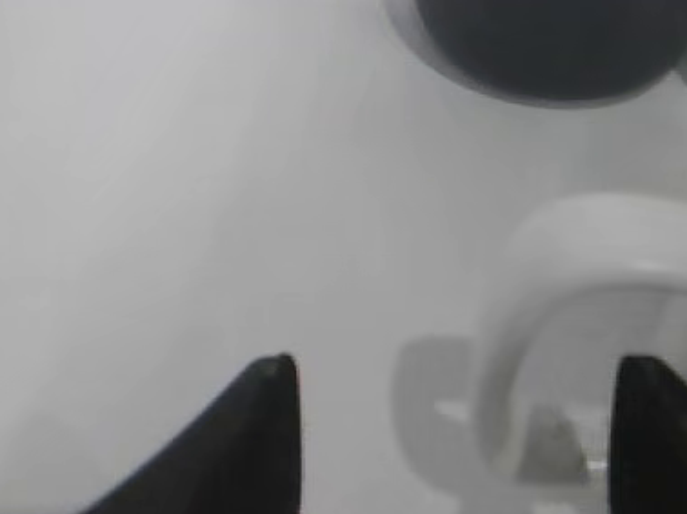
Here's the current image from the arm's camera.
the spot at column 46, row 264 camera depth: 20.6 cm
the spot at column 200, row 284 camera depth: 20.2 cm
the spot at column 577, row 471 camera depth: 16.7 cm
